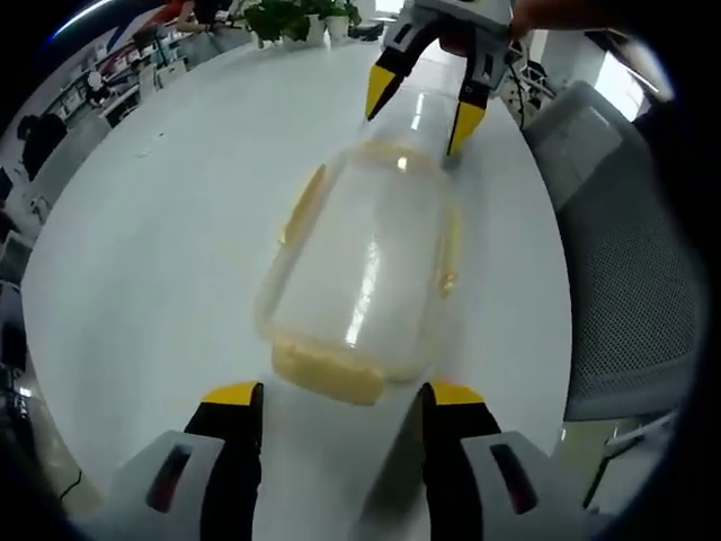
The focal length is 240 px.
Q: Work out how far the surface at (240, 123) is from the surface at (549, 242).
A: About 15.0 inches apart.
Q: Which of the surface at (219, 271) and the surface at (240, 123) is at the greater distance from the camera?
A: The surface at (240, 123) is further.
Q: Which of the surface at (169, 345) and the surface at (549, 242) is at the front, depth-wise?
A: Should be the surface at (169, 345).
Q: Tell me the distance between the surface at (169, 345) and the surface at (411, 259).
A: About 7.2 inches.
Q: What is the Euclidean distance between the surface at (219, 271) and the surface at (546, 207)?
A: Somewhere around 12.3 inches.
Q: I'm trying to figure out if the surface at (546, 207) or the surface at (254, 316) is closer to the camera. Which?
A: Pretty sure it's the surface at (254, 316).
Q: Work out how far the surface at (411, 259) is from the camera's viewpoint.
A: 6.1 inches, roughly.
